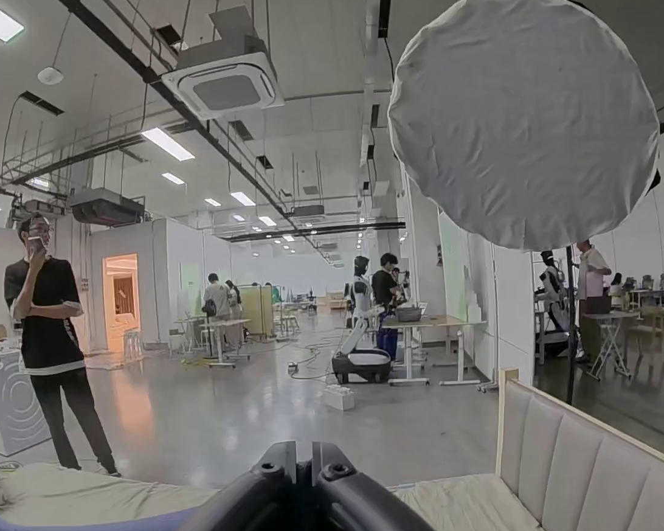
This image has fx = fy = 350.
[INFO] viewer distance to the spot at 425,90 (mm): 918
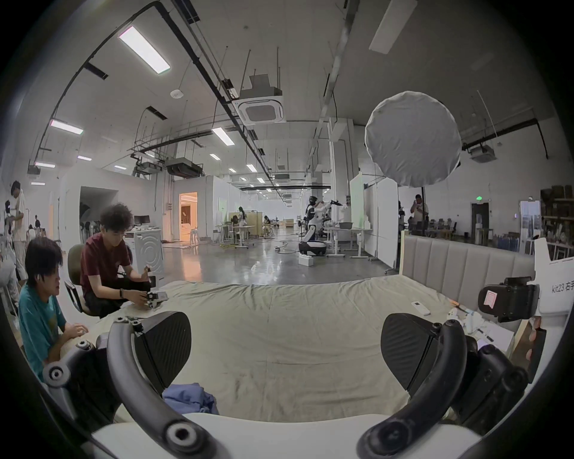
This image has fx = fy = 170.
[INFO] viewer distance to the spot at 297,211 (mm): 7910
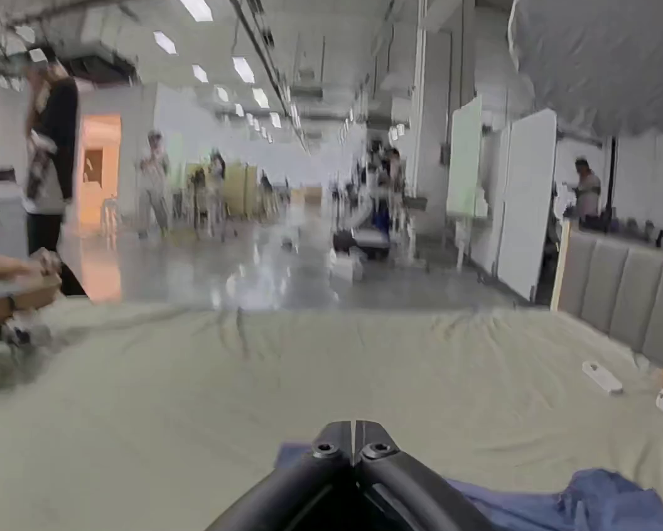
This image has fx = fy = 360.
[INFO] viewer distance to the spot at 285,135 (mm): 7642
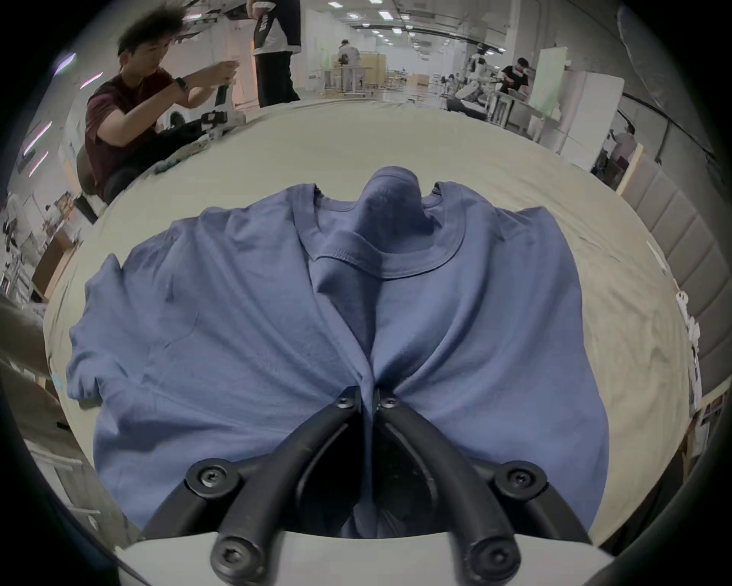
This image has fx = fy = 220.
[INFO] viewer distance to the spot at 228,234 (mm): 154
